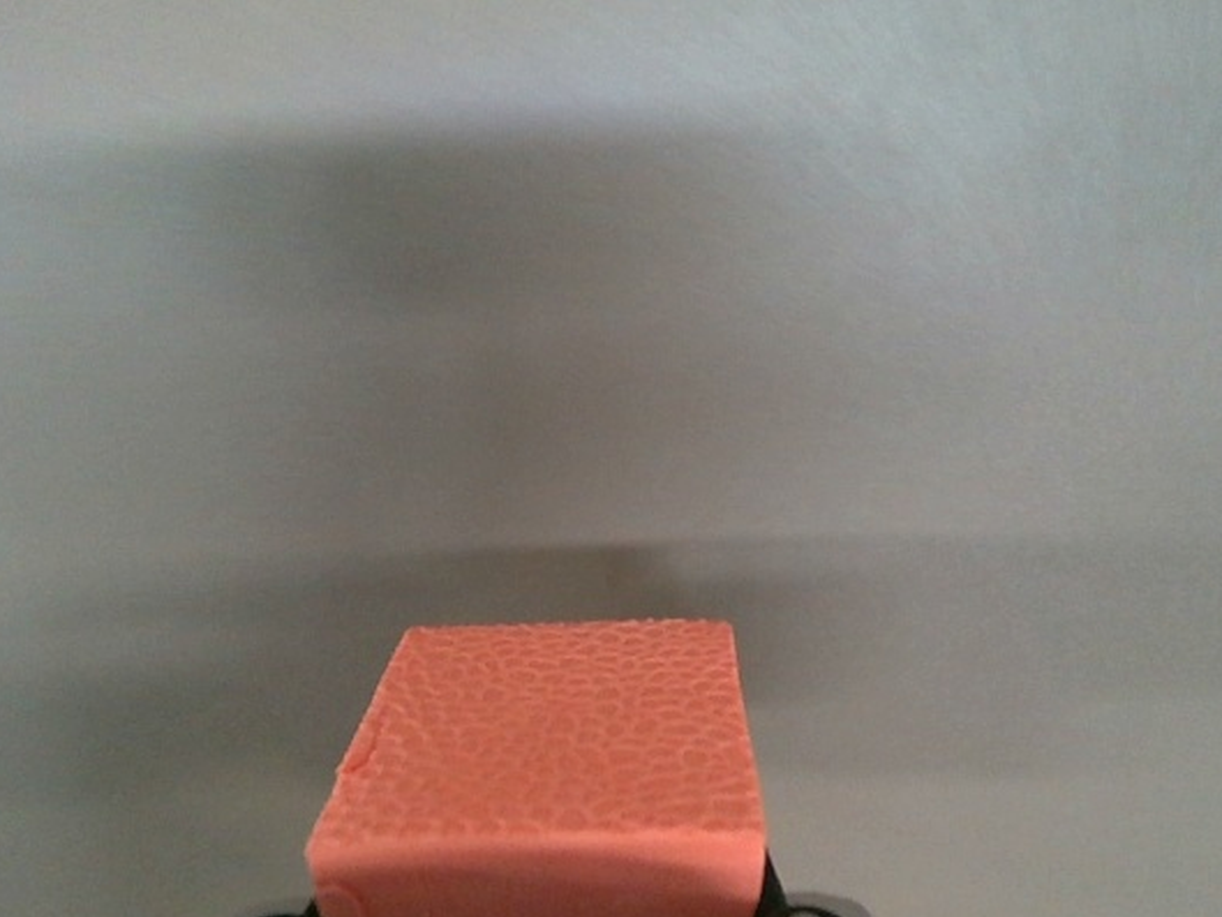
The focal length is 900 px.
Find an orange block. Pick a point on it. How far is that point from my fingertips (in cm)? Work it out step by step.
Where the fingertips would meet: at (563, 844), depth ≈ 16.4 cm
Orange block: at (537, 848), depth ≈ 10.9 cm
Forward = object depth - fingertip depth = 10.9 - 16.4 = -5.5 cm
Right of the fingertips ≈ 0.0 cm
Down from the fingertips ≈ -1.9 cm
Distance = √(forward² + right² + down²) = √((-5.5)² + 0.0² + (-1.9)²) = 5.8 cm
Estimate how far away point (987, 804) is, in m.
0.238
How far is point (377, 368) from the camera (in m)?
0.201
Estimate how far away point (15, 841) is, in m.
0.258
